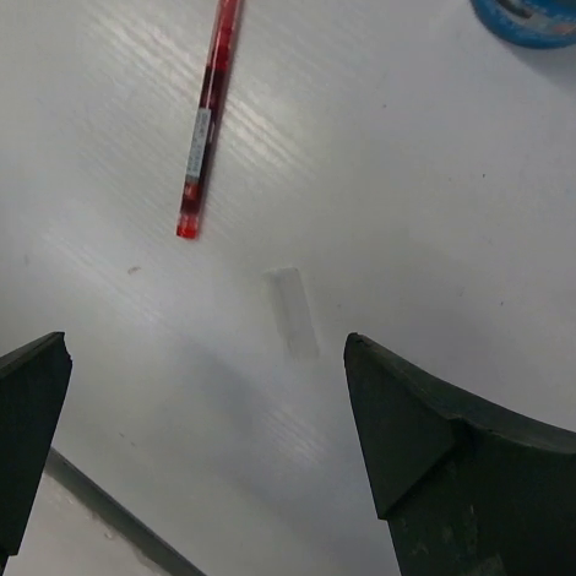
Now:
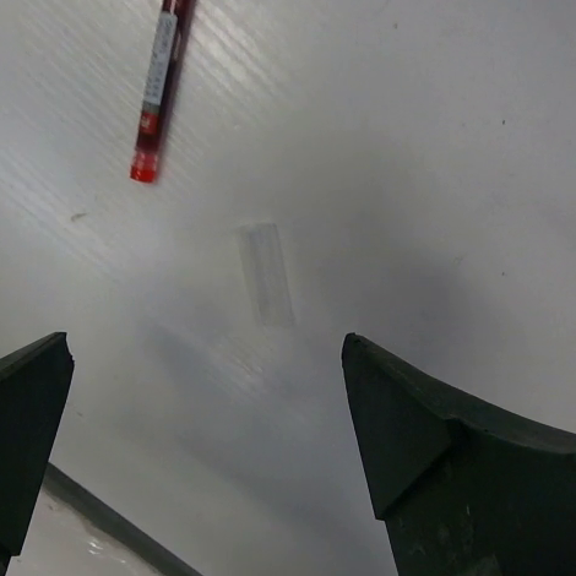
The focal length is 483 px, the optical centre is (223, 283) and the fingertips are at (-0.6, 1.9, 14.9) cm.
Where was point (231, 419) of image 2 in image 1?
[263, 444]
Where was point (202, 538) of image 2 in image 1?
[243, 567]
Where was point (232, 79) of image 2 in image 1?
[256, 154]
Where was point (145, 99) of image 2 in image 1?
[187, 174]
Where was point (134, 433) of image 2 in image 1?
[177, 460]
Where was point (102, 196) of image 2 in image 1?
[153, 252]
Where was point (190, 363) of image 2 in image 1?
[226, 393]
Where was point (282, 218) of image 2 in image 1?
[303, 264]
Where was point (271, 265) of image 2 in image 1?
[296, 304]
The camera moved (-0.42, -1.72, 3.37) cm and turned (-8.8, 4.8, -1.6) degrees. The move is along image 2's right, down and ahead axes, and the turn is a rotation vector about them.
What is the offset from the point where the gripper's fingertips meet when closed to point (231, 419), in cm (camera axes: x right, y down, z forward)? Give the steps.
Same point in image 1: (263, 444)
Lens distortion: small
With the camera's turn undone = (263, 444) rotated by (8.8, -4.8, 1.6) degrees = (218, 365)
Shift in y = 365 − 419 = -54 px
Pixels from centre = 365 − 283 = 82 px
Depth = (focal length × move down − pixels from centre × move ahead) ÷ shift = (483 × (-1.72) − 82 × 3.37) ÷ (-54) = (-830.76 − 276.34) ÷ (-54) = -1107.1 ÷ (-54) = 20.5 cm
Right of the camera = (x − centre x) × depth ÷ focal length = (231 − 223) × 20.5 ÷ 483 = 0.3 cm
Down from the camera = (y − centre y) × depth ÷ focal length = (419 − 283) × 20.5 ÷ 483 = 5.8 cm
Offset = (right, down, depth) − fingertips = (0.3, 5.8, 20.5) − (-0.6, 1.9, 14.9) = (0.9, 3.9, 5.6) cm
Would the fingertips close on that exact spot? no
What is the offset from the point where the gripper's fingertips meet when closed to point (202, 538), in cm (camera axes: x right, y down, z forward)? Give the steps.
Same point in image 1: (243, 567)
Lens distortion: small
With the camera's turn undone = (243, 567) rotated by (8.8, -4.8, 1.6) degrees = (196, 475)
Shift in y = 475 − 538 = -63 px
Pixels from centre = 475 − 283 = 192 px
Depth = (focal length × move down − pixels from centre × move ahead) ÷ shift = (483 × (-1.72) − 192 × 3.37) ÷ (-63) = (-830.76 − 647.04) ÷ (-63) = -1477.8 ÷ (-63) = 23.5 cm
Right of the camera ≈ -1.0 cm
Down from the camera ≈ 12.6 cm
Offset = (right, down, depth) − fingertips = (-1.0, 12.6, 23.5) − (-0.6, 1.9, 14.9) = (-0.4, 10.7, 8.6) cm
Would the fingertips close on that exact spot? no
